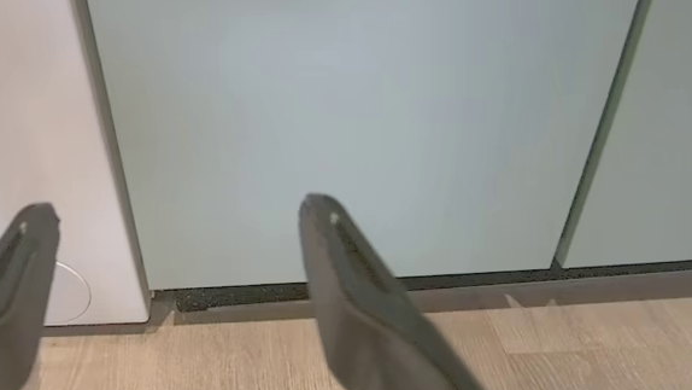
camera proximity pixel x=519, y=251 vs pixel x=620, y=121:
pixel x=620, y=121
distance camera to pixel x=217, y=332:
685 mm
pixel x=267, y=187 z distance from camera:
551 mm
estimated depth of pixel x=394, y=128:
534 mm
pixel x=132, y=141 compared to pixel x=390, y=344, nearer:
pixel x=390, y=344
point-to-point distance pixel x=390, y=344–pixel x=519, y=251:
603 mm
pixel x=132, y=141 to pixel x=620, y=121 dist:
418 mm
